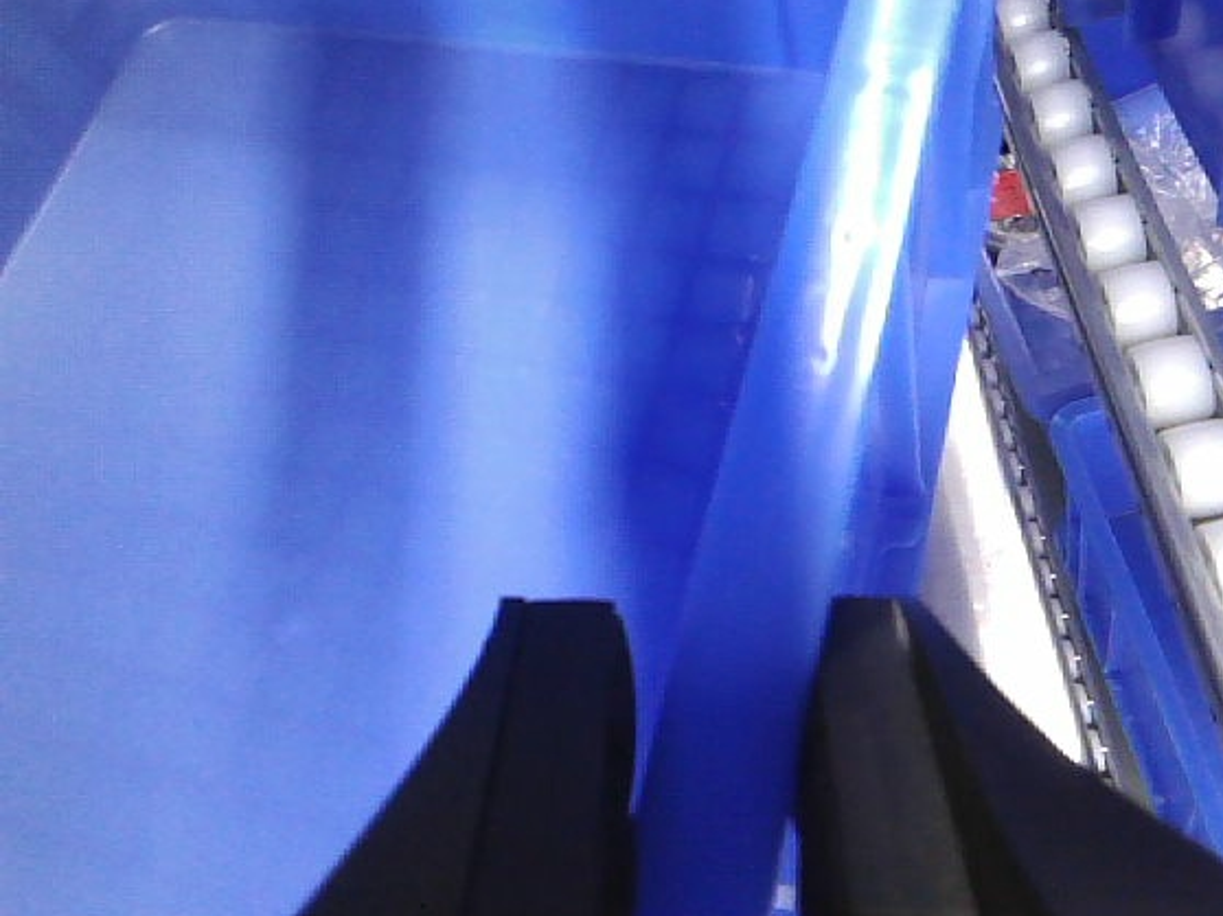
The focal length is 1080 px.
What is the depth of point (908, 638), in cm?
10.3
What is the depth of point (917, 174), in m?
0.134
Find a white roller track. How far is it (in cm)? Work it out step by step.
Position in the image: (1184, 413)
Endpoints: (1163, 337), (1184, 422)
Size in pixels = sqrt((1184 - 1163)**2 + (422 - 337)**2) = 88 px
Real size ~ 3.2 cm
Distance = focal length * real size / size in pixels = 1080 * 3.2 / 88 = 39.3 cm
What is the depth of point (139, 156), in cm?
37.7
